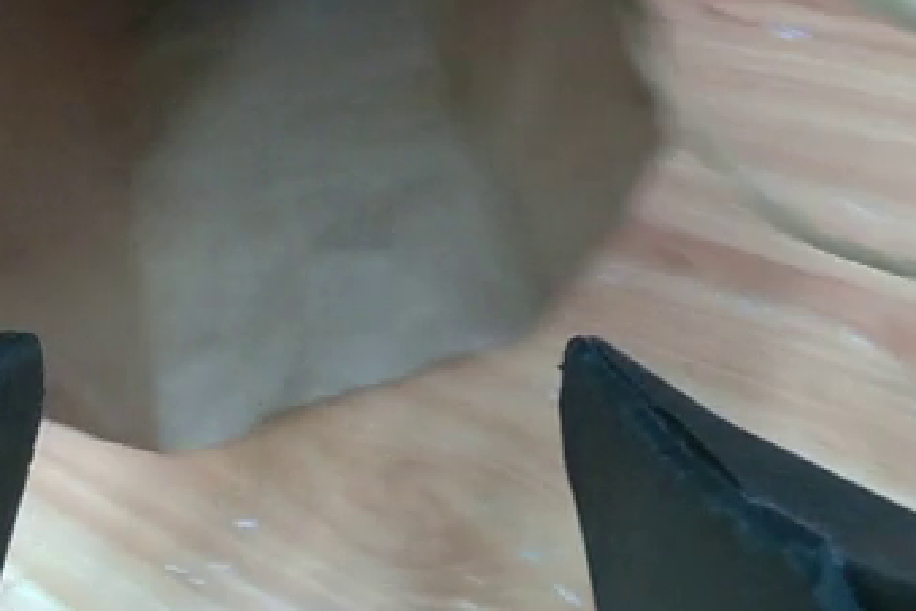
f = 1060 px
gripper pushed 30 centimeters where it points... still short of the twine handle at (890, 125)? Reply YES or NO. NO
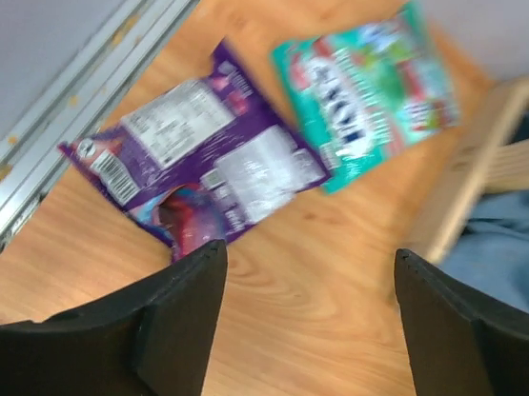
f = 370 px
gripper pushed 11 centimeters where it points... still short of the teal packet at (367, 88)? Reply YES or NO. YES
